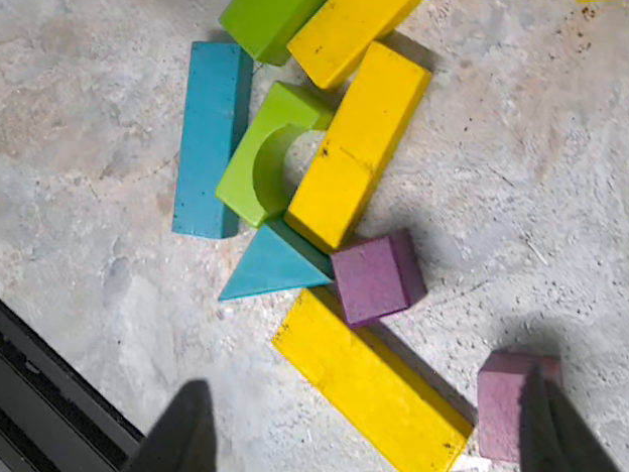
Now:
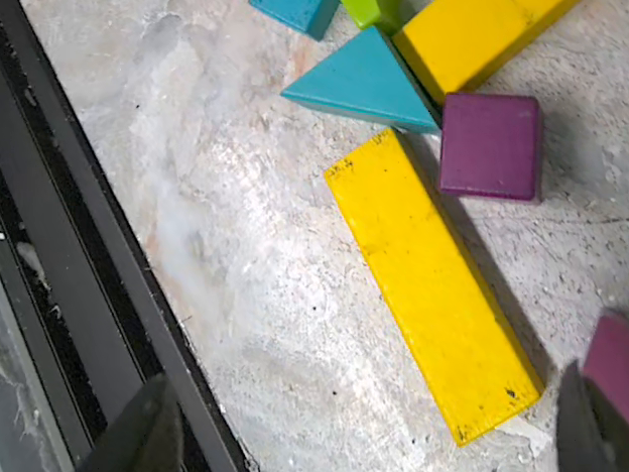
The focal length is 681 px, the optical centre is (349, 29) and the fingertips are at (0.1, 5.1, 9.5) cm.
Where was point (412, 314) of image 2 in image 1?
[366, 418]
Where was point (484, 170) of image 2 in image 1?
[374, 300]
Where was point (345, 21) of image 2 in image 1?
[245, 225]
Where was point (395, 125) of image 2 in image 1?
[306, 287]
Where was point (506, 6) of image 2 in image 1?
[352, 165]
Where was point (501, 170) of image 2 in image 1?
[385, 296]
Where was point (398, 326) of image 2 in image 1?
[361, 431]
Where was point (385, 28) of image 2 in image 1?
[274, 219]
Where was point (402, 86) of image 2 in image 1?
[299, 261]
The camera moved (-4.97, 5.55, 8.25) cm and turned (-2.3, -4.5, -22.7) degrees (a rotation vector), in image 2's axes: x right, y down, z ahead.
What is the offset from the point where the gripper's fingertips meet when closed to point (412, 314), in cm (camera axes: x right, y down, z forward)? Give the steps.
Match in image 1: (366, 418)
Lens distortion: small, but non-square pixels can throw off triangulation
Estimated depth ~ 22.2 cm
Right of the camera ~ 2.1 cm
Down from the camera ~ 8.7 cm
From the fingertips = (right, down, depth) - fingertips = (2.1, 8.7, 22.2) - (0.1, 5.1, 9.5) = (2.0, 3.6, 12.7) cm
Between the fingers? no
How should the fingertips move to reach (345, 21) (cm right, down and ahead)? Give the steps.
Match in image 1: (245, 225)
Lens distortion: small, but non-square pixels can throw off triangulation
Estimated depth ~ 27.2 cm
Right of the camera = (x - centre x) * depth / focal length = (345 - 349) * 27.2 / 681 = -0.2 cm
Down from the camera = (y - centre y) * depth / focal length = (21 - 29) * 27.2 / 681 = -0.3 cm
From the fingertips = (right, down, depth) - fingertips = (-0.2, -0.3, 27.2) - (0.1, 5.1, 9.5) = (-0.3, -5.4, 17.7) cm
Between the fingers? no
